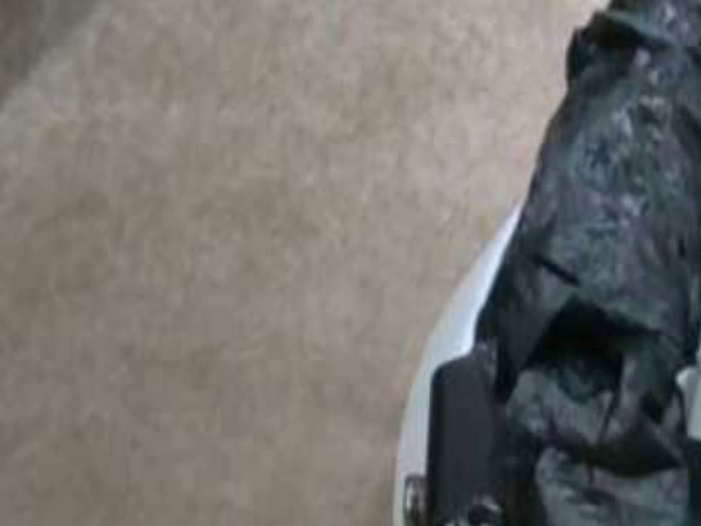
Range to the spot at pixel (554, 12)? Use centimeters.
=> roughly 58.9 centimeters
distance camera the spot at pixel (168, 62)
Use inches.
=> roughly 20.8 inches
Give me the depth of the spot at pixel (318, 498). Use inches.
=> roughly 16.7 inches
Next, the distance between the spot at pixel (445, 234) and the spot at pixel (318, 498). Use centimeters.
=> roughly 16.1 centimeters
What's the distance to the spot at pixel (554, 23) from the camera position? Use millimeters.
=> roughly 583 millimeters
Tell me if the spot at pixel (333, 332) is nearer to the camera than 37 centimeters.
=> no
